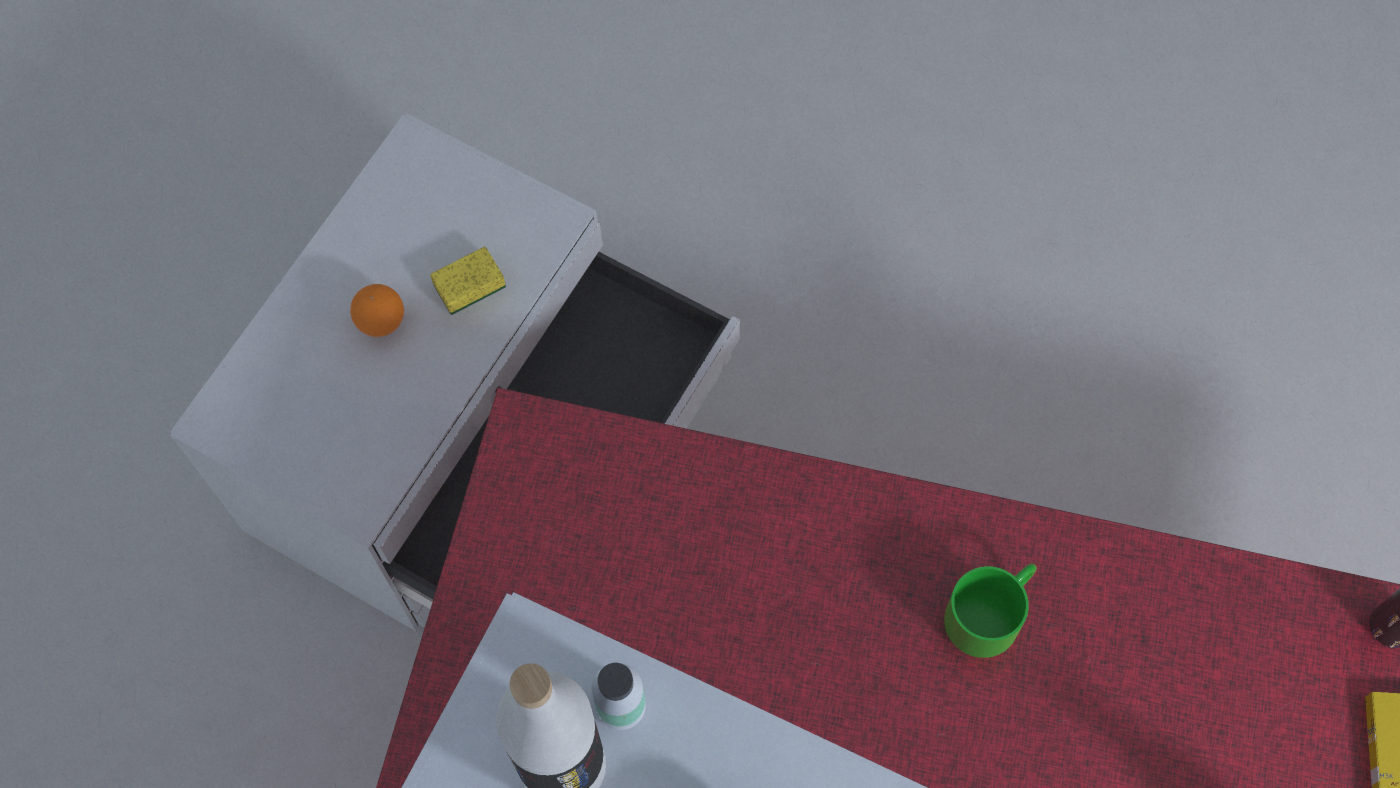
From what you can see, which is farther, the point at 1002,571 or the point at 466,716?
the point at 1002,571

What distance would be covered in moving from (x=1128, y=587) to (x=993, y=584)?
16.3 cm

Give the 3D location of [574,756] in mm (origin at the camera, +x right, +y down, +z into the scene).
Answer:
(-99, 285, 1456)

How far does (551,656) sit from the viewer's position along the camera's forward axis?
1.672 m

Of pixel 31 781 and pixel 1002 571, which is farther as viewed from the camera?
pixel 31 781

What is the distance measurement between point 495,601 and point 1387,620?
3.365 ft

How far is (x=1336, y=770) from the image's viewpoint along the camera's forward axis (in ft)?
6.873

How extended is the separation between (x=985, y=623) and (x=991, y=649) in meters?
0.051

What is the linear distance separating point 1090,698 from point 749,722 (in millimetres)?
634

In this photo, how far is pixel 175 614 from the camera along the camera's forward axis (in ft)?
9.201

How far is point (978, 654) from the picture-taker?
2.139m

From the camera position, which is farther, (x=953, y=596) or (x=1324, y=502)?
(x=1324, y=502)

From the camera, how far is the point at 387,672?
2766 mm

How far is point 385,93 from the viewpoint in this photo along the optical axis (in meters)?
3.154

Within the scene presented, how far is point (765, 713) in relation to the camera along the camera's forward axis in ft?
5.411

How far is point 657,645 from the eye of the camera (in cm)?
216.1

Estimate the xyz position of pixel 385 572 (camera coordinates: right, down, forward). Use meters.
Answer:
(-0.429, 0.244, 2.525)
